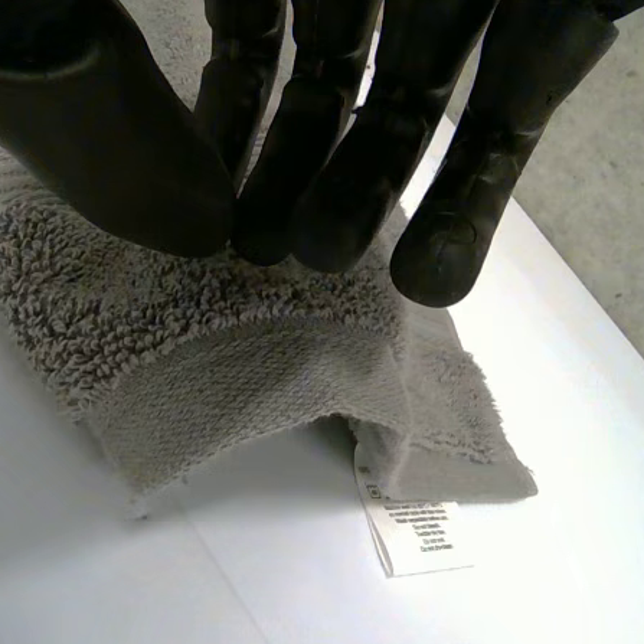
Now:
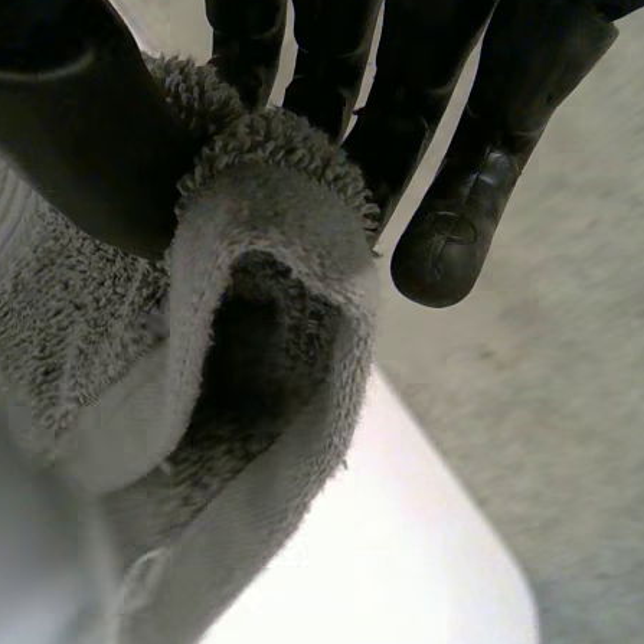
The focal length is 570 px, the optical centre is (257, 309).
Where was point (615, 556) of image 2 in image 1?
out of view
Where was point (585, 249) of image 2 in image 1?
out of view
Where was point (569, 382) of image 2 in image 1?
out of view
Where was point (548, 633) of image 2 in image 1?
out of view
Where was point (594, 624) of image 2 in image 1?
out of view
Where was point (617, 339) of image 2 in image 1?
out of view
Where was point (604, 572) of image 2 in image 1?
out of view
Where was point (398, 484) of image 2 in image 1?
[625, 397]
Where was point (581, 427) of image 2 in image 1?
out of view
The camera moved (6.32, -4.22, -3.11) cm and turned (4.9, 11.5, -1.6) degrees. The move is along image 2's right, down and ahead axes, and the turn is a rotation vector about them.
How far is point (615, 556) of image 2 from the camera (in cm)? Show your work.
Match in image 1: out of view, so can't triangulate
Estimated depth ≈ 58.0 cm
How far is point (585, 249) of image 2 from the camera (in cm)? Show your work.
Match in image 1: out of view, so can't triangulate
Estimated depth ≈ 54.5 cm
